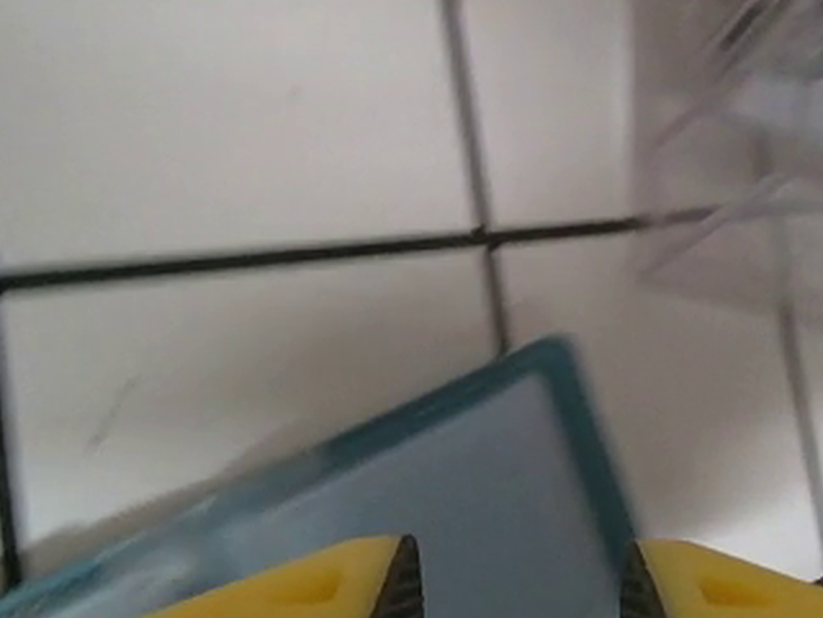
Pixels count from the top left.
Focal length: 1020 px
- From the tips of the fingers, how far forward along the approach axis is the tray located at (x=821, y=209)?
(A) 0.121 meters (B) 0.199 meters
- (B) 0.199 meters
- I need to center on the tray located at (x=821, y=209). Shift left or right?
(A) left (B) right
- (B) right
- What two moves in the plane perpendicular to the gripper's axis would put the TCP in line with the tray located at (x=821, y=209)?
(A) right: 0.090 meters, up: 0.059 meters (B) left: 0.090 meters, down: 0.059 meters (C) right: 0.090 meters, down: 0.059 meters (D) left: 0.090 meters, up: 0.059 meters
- (C) right: 0.090 meters, down: 0.059 meters
